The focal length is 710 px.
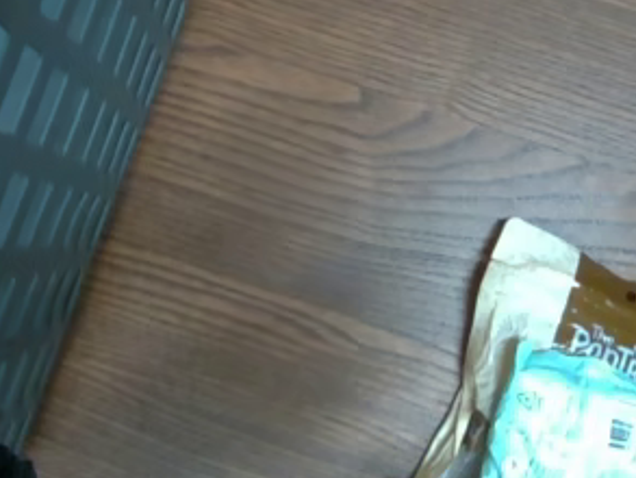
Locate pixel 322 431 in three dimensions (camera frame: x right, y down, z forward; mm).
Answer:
(3, 105, 388)

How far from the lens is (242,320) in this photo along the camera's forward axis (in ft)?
1.289

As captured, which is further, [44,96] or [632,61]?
[632,61]

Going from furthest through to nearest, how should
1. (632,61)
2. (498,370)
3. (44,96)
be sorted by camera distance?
(632,61) → (498,370) → (44,96)

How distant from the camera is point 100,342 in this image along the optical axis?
1.301 ft

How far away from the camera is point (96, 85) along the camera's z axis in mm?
289

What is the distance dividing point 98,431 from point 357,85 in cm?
23.8

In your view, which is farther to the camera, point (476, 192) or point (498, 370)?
point (476, 192)

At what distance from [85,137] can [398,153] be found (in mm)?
170

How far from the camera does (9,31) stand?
204 mm

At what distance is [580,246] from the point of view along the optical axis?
38.5cm

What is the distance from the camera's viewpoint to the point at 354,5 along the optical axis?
1.305ft

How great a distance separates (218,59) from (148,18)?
0.078m

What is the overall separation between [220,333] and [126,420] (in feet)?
0.229

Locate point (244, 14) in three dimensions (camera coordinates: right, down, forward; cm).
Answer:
(-4.1, -12.7, 40.1)

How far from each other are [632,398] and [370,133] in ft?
0.635

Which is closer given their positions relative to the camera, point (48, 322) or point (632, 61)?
point (48, 322)

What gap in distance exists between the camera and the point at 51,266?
1.035ft

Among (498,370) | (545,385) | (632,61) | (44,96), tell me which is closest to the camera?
(44,96)

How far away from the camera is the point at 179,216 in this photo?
0.397 m

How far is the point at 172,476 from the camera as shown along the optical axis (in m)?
0.391

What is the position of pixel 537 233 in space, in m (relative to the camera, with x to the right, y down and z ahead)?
(0.119, -0.003, 0.377)

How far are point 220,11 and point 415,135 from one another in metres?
0.131
